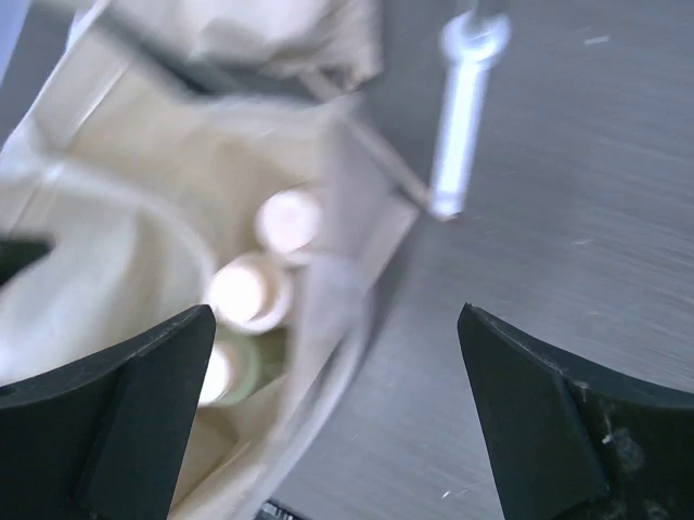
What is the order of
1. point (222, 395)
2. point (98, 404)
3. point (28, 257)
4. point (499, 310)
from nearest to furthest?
point (98, 404) → point (28, 257) → point (222, 395) → point (499, 310)

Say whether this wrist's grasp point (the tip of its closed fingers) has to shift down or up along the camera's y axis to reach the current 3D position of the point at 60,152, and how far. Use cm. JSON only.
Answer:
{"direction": "up", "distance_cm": 8.4}

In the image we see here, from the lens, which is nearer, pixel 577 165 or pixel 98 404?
pixel 98 404

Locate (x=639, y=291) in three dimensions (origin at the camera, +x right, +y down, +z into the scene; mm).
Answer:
(294, 27, 416)

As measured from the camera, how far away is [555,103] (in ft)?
1.442

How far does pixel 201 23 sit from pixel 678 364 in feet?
1.817

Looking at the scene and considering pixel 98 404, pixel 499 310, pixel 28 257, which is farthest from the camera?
pixel 499 310

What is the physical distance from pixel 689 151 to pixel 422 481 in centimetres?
42.7

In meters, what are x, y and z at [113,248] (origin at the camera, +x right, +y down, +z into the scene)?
(-0.184, -0.013, 0.341)

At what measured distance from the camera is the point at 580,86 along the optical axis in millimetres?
435

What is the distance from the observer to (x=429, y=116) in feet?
1.527

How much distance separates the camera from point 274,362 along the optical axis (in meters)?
0.377

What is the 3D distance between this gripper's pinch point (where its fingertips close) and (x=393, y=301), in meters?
0.321

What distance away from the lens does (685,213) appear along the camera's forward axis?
41.0 centimetres

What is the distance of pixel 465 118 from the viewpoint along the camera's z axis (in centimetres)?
44.2

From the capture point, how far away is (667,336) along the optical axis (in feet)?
1.341

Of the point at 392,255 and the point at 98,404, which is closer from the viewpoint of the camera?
the point at 98,404

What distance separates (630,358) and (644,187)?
169 mm

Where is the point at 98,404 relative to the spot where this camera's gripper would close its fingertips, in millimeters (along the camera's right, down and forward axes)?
(-46, 10, -66)

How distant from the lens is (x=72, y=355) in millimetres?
322

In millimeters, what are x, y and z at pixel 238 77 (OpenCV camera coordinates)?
(-125, -228, 515)

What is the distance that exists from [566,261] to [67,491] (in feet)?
1.486

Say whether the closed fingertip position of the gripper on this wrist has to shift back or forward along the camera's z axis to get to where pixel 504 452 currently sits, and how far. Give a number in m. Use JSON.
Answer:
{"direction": "back", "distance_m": 0.040}

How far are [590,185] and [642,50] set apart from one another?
0.477 feet

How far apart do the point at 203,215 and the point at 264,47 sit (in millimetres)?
186

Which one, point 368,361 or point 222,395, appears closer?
point 222,395

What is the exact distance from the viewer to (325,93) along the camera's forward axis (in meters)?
0.489
